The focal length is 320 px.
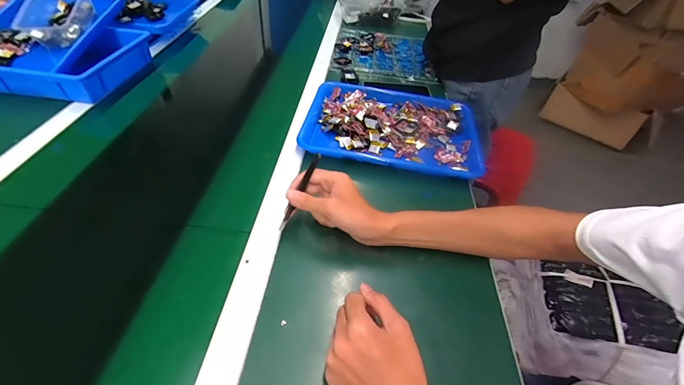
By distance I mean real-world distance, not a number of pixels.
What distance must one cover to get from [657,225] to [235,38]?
1.53m

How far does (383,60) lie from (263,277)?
0.69 m

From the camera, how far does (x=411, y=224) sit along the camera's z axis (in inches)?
16.45

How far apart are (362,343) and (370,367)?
0.83 inches

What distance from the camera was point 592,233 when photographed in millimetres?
344

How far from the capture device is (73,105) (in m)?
0.62

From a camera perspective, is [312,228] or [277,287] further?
[312,228]

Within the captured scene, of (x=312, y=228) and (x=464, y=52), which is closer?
(x=312, y=228)

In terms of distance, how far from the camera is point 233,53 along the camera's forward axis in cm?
142.4

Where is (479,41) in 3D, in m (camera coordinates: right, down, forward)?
(0.318, -0.349, 0.745)

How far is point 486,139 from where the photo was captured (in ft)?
2.72

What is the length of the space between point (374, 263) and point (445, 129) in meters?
0.34

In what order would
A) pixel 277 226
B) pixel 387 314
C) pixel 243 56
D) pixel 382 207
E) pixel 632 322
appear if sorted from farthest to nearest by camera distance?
pixel 243 56, pixel 632 322, pixel 382 207, pixel 277 226, pixel 387 314

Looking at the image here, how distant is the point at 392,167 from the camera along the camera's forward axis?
0.56 metres

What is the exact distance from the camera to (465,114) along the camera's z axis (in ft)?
2.28

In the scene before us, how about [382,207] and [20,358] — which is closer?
[382,207]

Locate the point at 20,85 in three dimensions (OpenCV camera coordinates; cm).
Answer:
(-61.8, -20.5, 62.1)

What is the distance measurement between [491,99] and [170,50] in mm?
867

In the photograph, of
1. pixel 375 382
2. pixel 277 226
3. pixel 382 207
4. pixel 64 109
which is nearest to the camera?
pixel 375 382

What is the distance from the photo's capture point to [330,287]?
41.3cm

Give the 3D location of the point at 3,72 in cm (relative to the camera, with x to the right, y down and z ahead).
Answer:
(-64.2, -22.7, 61.3)

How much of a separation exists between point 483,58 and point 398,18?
1.336 feet

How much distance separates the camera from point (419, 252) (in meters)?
0.45
